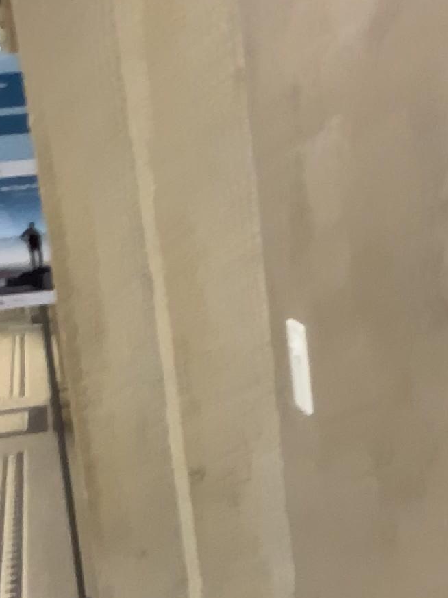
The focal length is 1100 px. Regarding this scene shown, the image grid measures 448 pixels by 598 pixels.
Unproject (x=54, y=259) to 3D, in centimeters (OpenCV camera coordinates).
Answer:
(-31, -7, 199)

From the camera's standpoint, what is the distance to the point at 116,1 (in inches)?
75.7

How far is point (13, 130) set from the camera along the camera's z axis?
10.4ft

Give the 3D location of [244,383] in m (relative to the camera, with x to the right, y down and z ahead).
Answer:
(0.04, 0.15, 1.93)

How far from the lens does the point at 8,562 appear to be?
4.12 meters

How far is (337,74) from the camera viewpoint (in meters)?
1.35

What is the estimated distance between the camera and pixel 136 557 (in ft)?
6.93

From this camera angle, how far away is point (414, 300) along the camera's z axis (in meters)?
1.19

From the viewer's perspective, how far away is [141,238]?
2.05 m

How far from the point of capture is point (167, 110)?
1.85m

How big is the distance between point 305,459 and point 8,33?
0.90 meters

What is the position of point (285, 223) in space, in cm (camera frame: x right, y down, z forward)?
(10, -12, 172)

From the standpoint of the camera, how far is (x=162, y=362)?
1996 millimetres
